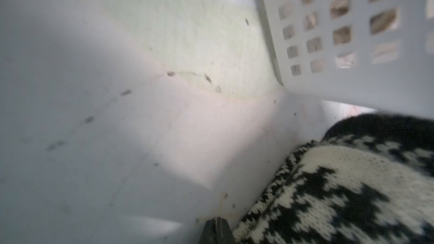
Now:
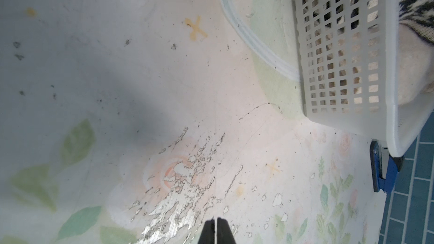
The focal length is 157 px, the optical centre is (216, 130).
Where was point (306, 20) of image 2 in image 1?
out of view
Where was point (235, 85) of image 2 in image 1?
out of view
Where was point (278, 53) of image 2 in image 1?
out of view
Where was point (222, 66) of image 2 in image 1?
out of view
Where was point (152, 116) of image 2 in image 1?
out of view
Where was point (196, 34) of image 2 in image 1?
out of view
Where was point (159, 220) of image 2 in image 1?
out of view
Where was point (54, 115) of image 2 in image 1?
out of view
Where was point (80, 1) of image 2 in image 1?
out of view
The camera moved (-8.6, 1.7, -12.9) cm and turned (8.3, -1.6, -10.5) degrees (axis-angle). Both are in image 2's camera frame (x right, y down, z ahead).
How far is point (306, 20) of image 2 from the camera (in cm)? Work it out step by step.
In image 1: out of view, so can't triangulate
Estimated depth ≈ 21.0 cm
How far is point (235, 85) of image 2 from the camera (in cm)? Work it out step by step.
In image 1: out of view, so can't triangulate
Estimated depth ≈ 17.9 cm
